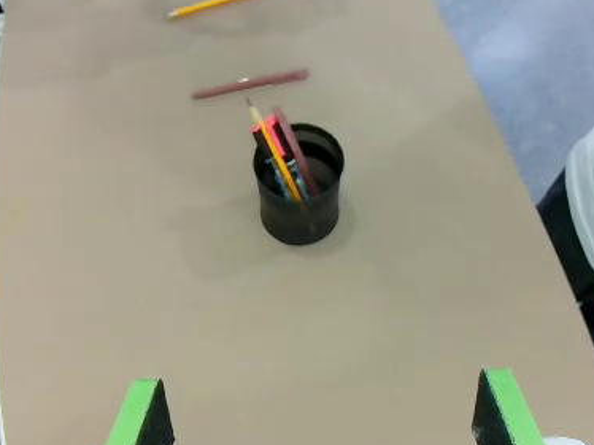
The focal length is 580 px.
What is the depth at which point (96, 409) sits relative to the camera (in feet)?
1.694

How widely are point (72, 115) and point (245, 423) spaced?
1.386ft

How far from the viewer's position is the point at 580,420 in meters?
0.498

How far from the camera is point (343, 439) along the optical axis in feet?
1.648

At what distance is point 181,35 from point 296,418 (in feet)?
1.627

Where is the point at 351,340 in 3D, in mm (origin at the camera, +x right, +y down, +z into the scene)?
(52, 113, 543)

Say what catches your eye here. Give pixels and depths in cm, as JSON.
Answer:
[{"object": "holder", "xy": [300, 191], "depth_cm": 55.0}]

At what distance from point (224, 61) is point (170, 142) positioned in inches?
5.19

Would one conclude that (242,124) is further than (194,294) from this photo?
Yes

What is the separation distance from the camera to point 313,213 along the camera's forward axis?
52.8cm

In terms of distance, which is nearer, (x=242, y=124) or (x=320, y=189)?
(x=320, y=189)

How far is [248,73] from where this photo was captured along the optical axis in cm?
68.8

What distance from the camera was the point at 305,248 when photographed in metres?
0.587

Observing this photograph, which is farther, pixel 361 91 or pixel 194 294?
pixel 361 91

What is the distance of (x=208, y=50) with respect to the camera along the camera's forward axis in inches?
27.83

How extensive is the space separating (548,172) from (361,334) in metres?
1.424

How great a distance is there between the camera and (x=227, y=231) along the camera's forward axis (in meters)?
0.597

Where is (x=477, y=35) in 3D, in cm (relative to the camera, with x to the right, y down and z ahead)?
(66.2, -69.0, 198.6)
